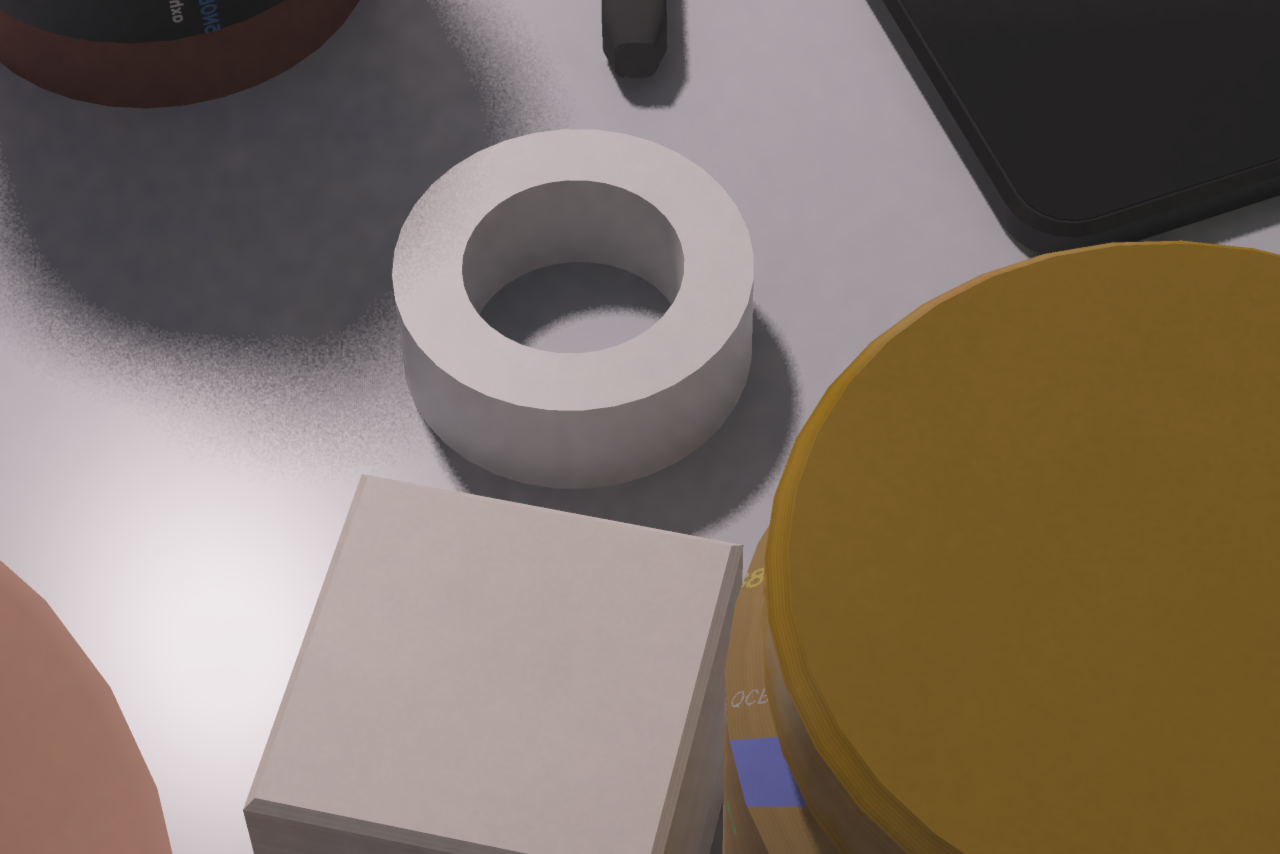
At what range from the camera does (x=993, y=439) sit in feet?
0.842

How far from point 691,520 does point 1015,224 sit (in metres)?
0.071

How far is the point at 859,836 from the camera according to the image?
242 millimetres

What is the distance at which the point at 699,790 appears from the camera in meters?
0.368

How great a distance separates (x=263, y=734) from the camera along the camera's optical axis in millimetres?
407

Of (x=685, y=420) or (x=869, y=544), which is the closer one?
(x=869, y=544)

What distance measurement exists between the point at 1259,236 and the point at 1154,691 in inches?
8.90

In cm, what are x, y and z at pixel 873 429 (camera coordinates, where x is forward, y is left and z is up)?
(25.7, -2.0, 0.0)

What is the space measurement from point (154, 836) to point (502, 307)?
0.367 feet

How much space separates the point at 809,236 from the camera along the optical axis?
45.7 cm

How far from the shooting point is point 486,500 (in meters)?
0.370

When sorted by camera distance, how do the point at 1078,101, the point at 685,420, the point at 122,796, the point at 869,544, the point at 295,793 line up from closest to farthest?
the point at 869,544 → the point at 295,793 → the point at 122,796 → the point at 685,420 → the point at 1078,101

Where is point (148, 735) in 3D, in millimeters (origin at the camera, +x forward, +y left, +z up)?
(407, 67, -42)

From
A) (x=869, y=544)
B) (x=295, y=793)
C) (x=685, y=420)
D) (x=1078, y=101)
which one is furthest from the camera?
(x=1078, y=101)

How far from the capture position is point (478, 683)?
0.355 m

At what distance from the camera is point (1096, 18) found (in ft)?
1.547

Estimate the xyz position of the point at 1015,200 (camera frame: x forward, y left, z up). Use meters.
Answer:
(0.451, -0.056, 0.034)

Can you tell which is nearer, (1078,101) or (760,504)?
(760,504)

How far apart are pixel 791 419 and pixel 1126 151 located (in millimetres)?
68

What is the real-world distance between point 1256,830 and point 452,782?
0.133m

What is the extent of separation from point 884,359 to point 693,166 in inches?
7.17

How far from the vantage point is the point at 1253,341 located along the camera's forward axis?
26.2 cm

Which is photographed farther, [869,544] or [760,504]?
[760,504]
